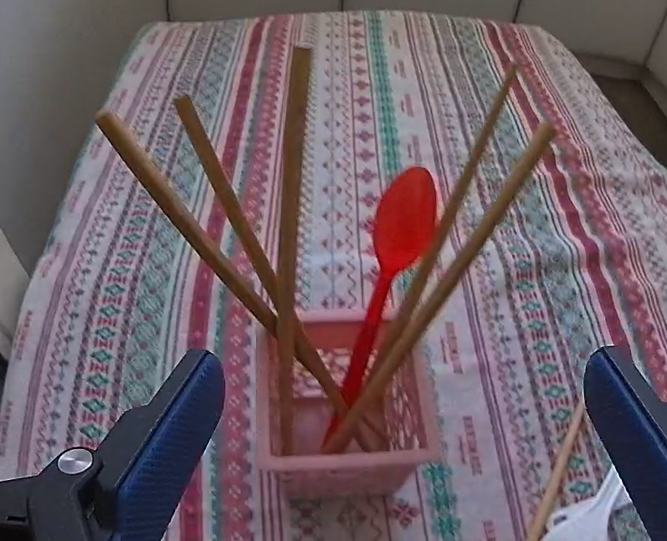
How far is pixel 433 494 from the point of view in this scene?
0.290m

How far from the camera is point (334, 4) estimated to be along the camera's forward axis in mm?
1021

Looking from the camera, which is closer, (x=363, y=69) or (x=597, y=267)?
(x=597, y=267)

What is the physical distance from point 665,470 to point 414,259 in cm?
15.6

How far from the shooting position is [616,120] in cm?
52.2

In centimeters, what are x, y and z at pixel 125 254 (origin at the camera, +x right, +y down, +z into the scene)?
(-16.5, -0.9, 38.6)

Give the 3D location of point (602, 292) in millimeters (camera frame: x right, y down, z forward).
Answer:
(215, 22, 378)

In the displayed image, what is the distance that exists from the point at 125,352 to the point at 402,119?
1.125 feet

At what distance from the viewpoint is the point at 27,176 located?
1.814ft

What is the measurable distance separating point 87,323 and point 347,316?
8.30 inches

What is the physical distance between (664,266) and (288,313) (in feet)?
1.168

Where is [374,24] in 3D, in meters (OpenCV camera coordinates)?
(0.047, -0.318, 0.615)

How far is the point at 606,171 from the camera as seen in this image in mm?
470

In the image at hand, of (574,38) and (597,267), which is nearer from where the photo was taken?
(597,267)

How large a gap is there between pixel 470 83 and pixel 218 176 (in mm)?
436

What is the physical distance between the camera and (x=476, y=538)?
0.894ft

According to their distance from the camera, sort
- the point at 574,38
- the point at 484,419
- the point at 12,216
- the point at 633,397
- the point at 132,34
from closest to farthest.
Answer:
the point at 633,397 < the point at 484,419 < the point at 12,216 < the point at 132,34 < the point at 574,38

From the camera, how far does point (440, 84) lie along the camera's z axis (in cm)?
54.4

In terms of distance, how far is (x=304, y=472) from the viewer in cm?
20.7

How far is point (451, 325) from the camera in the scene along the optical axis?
36.0 centimetres

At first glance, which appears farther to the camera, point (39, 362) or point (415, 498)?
point (39, 362)

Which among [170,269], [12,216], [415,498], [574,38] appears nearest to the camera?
[415,498]

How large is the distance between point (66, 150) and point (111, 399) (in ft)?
1.599
